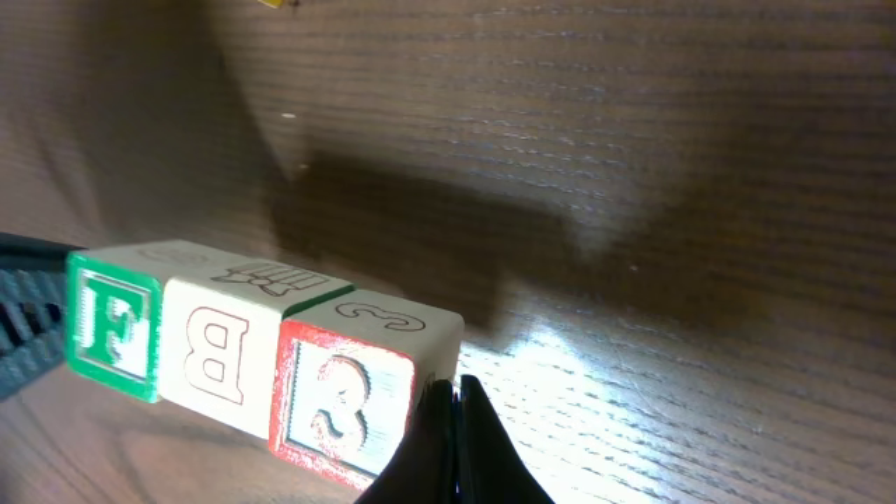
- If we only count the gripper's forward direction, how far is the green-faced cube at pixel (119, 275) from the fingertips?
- 21 mm forward.
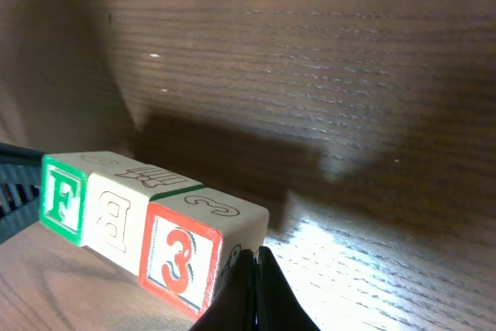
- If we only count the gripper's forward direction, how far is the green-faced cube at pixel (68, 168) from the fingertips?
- 30 mm forward.
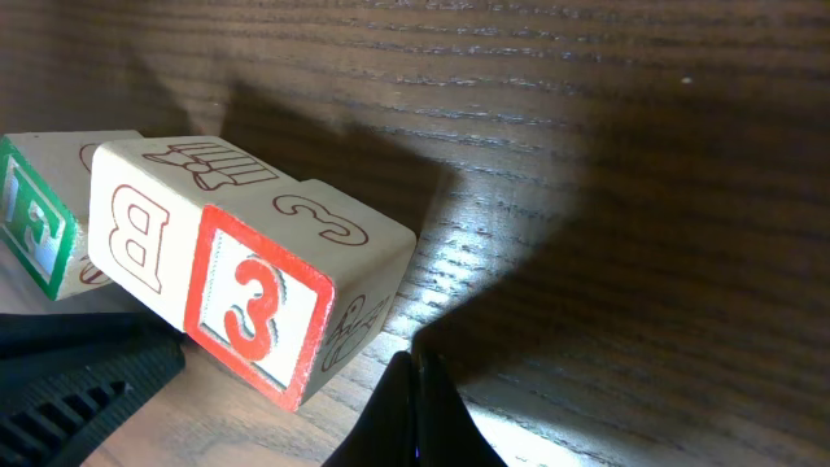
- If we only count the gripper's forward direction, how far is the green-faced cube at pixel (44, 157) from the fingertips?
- 24 mm forward.
